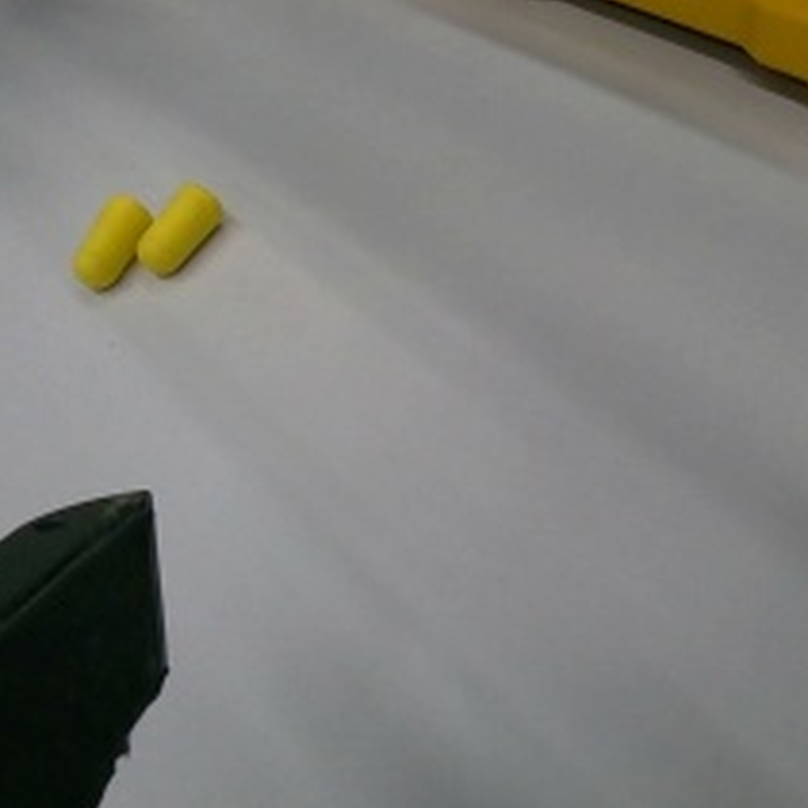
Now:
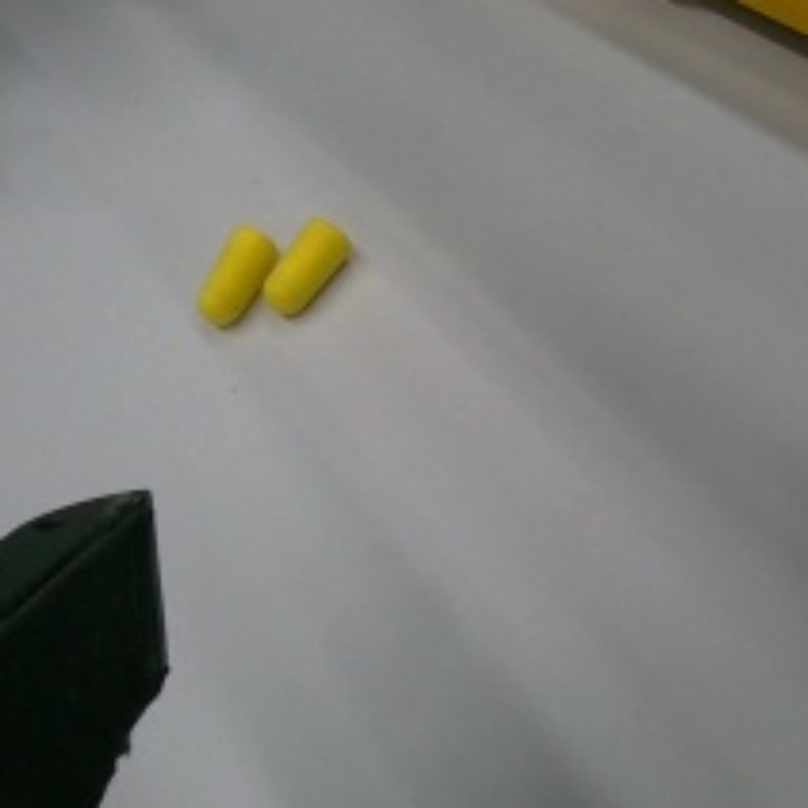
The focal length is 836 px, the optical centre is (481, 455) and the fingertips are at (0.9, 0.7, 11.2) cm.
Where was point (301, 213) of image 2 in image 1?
[172, 180]
